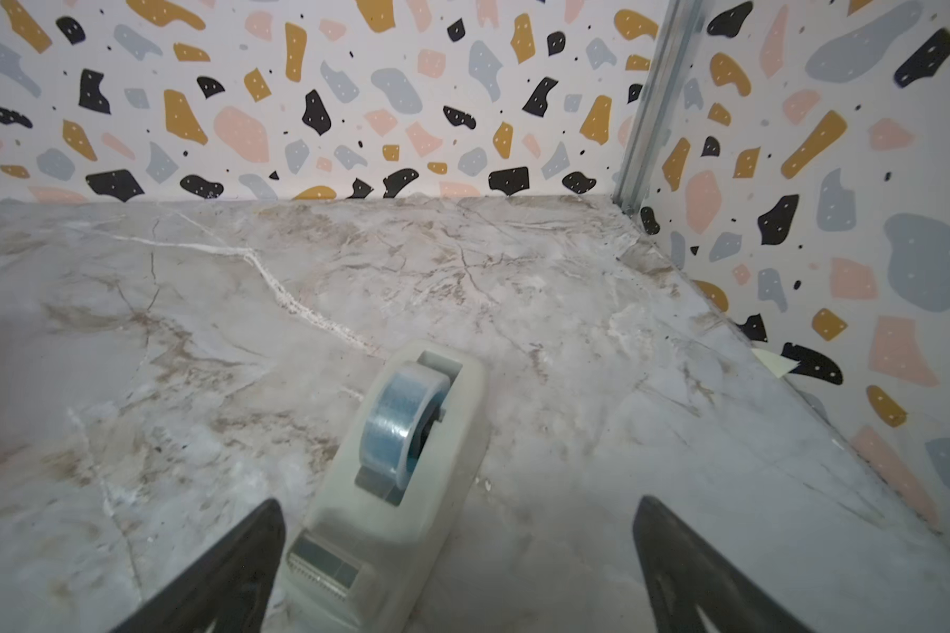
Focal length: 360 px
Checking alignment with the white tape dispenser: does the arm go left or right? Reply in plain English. To grasp the white tape dispenser, the jaws have to slide left.
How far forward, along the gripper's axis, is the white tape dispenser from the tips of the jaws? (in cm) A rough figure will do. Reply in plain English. Moving straight along its axis, the tool tip reaches the level of the white tape dispenser after 5 cm.
